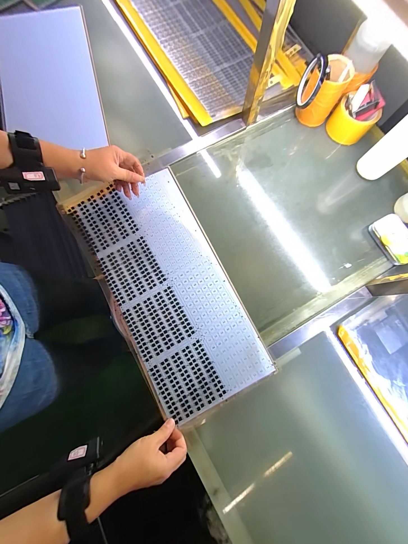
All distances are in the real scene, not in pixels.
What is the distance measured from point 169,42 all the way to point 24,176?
557 mm

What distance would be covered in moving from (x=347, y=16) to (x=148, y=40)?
0.463 m

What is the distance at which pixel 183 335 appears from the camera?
1.398ft

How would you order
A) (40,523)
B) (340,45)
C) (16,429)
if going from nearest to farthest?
(40,523) → (340,45) → (16,429)

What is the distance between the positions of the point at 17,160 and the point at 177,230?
0.275m

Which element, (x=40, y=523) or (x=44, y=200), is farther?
(x=44, y=200)

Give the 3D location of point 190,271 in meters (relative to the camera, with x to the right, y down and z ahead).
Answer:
(-0.029, 0.000, 0.450)

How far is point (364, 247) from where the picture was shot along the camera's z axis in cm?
47.8

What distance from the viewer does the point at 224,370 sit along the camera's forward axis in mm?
410

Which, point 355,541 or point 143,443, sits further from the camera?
point 355,541

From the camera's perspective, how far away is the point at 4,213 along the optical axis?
99.4cm

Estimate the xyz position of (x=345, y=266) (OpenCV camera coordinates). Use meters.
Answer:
(0.319, -0.012, 0.463)

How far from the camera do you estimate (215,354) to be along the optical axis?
0.420m

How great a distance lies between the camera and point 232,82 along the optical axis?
540mm

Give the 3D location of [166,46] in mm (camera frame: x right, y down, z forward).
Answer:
(-100, -598, 544)

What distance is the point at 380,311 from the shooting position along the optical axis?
44.4 centimetres

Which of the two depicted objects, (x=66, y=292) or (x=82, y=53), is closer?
(x=82, y=53)

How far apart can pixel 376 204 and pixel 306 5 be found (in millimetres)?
412

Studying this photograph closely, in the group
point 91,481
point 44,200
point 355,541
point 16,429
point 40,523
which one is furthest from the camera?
point 44,200

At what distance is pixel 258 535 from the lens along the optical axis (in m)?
0.419

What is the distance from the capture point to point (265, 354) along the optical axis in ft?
1.341

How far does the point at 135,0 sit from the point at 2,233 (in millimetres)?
1081

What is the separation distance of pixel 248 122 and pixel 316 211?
0.928 ft
